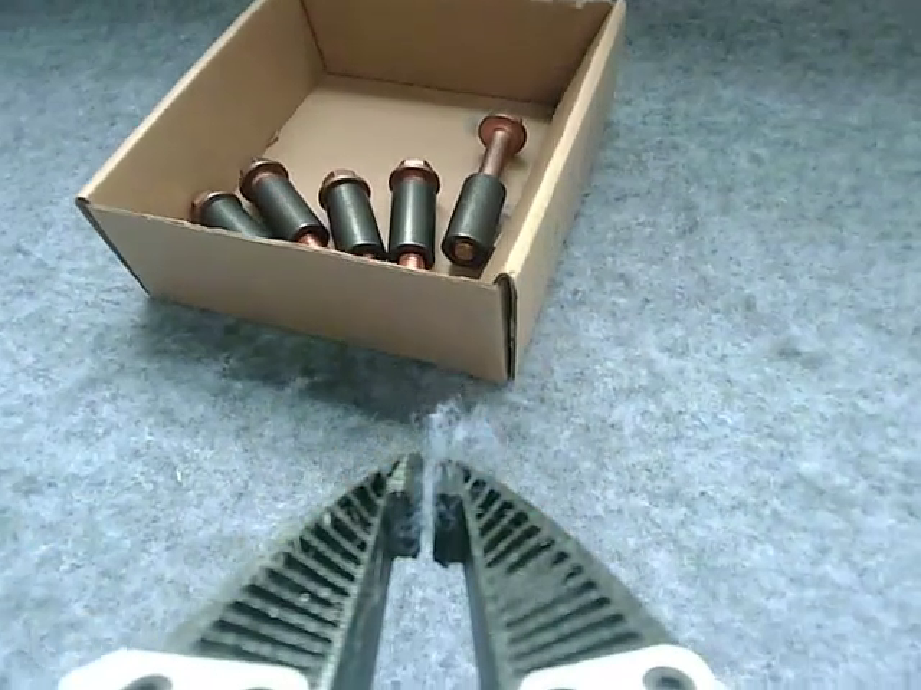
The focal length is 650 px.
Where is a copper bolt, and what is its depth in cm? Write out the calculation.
Pixel: (504, 135)
Opposite edges: (484, 144), (524, 144)
Span in the image = 524 - 484 = 40 px
Actual span ~ 1.8 cm
Distance from the camera = focal length * actual span / span in the image = 650 * 1.8 / 40 = 29.2 cm
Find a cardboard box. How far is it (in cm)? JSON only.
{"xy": [314, 85], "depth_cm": 31.9}
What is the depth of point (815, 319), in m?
0.223
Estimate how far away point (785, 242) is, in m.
0.244
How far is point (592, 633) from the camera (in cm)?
8.2
